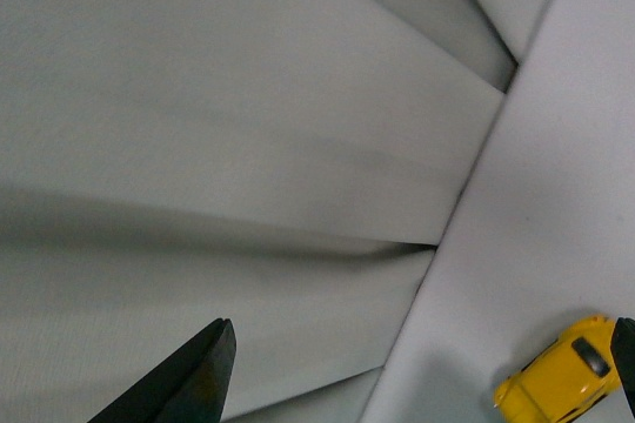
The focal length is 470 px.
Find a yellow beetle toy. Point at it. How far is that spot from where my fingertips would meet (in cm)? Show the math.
Where the fingertips would meet: pixel (414, 321), depth ≈ 10.2 cm
Yellow beetle toy: pixel (559, 378), depth ≈ 29.8 cm
Ahead = object depth − fingertip depth = 29.8 − 10.2 = 19.6 cm
Right of the fingertips ≈ 11.0 cm
Down from the fingertips ≈ 7.8 cm
Straight-line distance = √(ahead² + right² + down²) = √(19.6² + 11.0² + 7.8²) = 23.8 cm
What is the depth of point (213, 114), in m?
0.175
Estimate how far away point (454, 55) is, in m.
0.300
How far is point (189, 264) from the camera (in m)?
0.221
